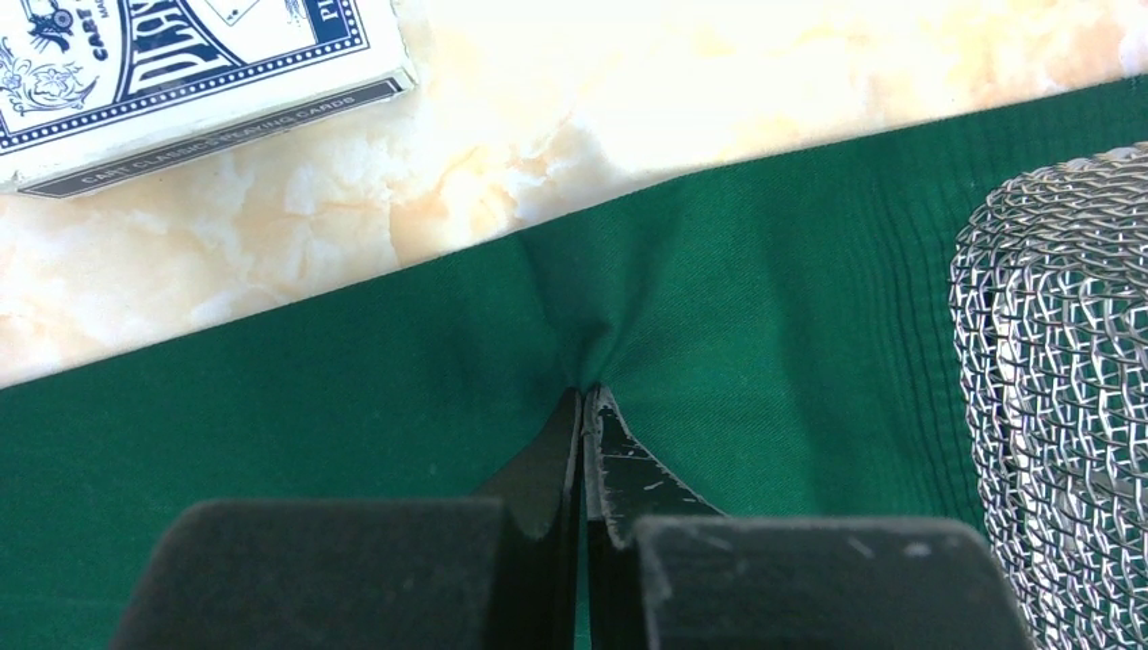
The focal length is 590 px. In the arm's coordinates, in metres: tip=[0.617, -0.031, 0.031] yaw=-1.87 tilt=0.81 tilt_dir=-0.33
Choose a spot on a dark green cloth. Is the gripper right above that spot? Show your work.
Dark green cloth: at (735, 294)
Spot straight below the gripper: (583, 400)
Offset right in the image ≈ 0.037 m
Offset up in the image ≈ 0.027 m
Image right, in the arm's axes = (cos(yaw), sin(yaw)) = (cos(-1.87), sin(-1.87)) = (-0.295, -0.956)
Image up, in the arm's axes = (-sin(yaw), cos(yaw)) = (0.956, -0.295)
Move = offset right × image right + offset up × image up = 0.037 × (-0.295, -0.956) + 0.027 × (0.956, -0.295) = (0.015, -0.043) m
Target = tip + move = (0.617, -0.031) + (0.015, -0.043) = (0.632, -0.074) m
Distance to move = √(0.015² + (-0.043)²) = 0.046 m
Lined up (within 0.02 m)? 0.046 ≥ 0.02, so no
